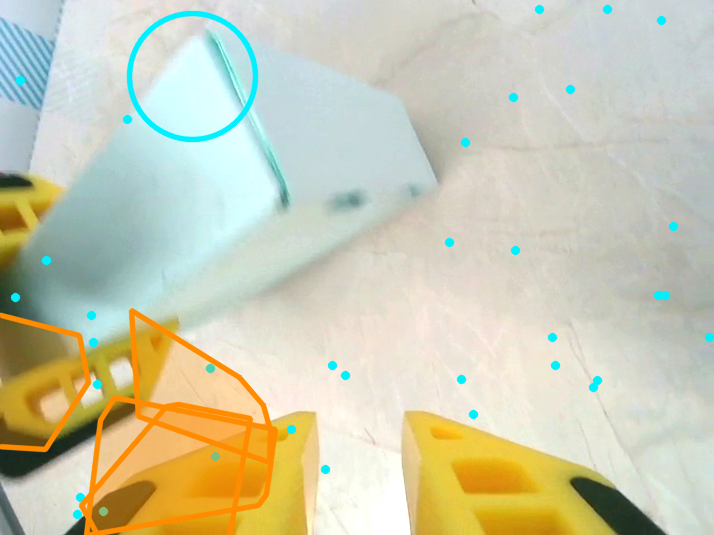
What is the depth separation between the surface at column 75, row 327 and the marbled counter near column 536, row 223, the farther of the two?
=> About 1.1 inches
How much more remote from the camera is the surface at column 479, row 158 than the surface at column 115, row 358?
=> About 1.2 inches
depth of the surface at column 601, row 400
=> About 5.3 inches
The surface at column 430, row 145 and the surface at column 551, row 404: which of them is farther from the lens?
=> The surface at column 430, row 145
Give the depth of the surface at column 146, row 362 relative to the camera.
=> About 5.8 inches
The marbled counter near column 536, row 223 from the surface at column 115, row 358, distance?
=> About 5.8 inches
